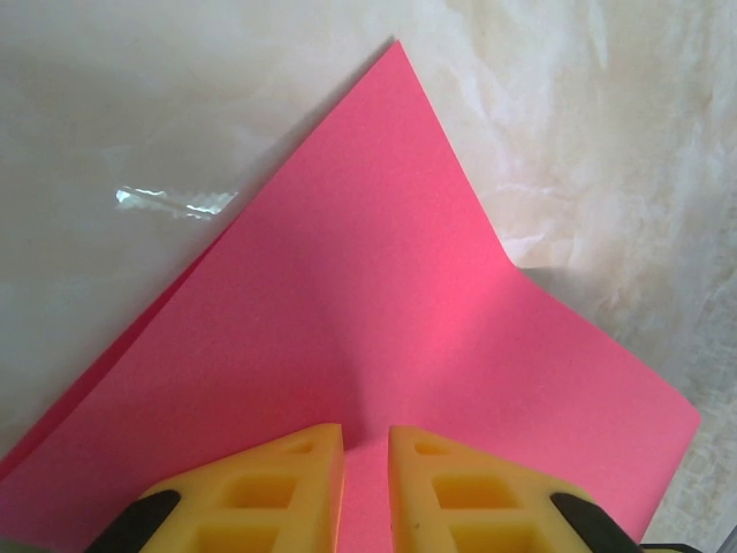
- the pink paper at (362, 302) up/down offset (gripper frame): Up by 1.1 inches.
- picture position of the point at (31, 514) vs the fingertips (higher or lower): Lower.
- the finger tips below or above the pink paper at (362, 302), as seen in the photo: Below.
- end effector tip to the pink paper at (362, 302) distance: 1.2 inches.
